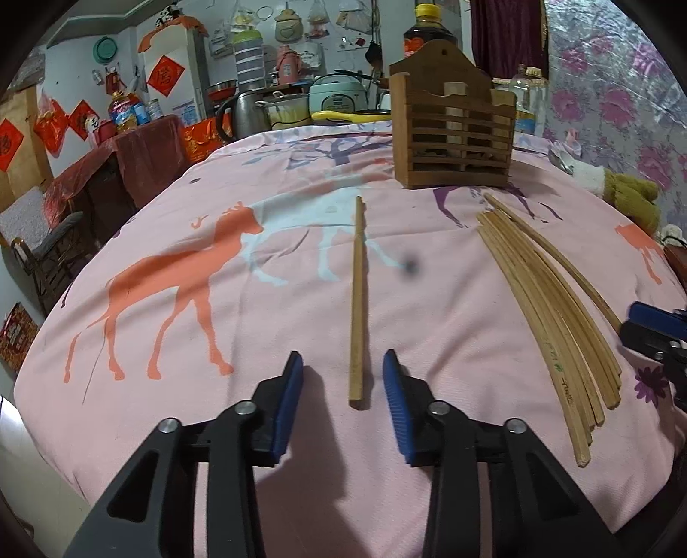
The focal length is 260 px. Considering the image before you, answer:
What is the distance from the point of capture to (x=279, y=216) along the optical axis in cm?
24.4

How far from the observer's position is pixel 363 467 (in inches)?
3.53

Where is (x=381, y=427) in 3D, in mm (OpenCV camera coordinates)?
(15, 58, 102)

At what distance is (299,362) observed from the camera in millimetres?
116

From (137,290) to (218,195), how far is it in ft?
0.631

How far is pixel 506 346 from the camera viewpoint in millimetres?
124

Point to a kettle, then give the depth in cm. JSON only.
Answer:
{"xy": [249, 112], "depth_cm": 77.6}

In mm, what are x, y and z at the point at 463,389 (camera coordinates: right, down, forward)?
(56, 46, 110)

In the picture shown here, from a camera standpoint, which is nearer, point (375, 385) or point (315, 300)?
point (375, 385)

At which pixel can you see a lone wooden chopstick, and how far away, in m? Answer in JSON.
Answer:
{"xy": [357, 300], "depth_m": 0.157}

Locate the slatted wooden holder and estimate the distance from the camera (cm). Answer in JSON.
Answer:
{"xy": [454, 142], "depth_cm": 24.3}

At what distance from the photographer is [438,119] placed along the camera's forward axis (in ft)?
0.731

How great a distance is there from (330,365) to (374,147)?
0.411 metres

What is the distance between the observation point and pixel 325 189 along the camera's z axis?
0.912 feet

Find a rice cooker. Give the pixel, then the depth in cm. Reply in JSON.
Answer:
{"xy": [338, 97], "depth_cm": 72.6}

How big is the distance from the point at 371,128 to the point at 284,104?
0.455 m

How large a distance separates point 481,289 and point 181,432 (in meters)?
0.176

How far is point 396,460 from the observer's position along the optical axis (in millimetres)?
91

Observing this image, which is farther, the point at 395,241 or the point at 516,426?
the point at 395,241

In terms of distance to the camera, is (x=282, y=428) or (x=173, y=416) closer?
(x=282, y=428)

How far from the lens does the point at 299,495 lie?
81 millimetres

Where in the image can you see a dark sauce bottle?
[424,34]
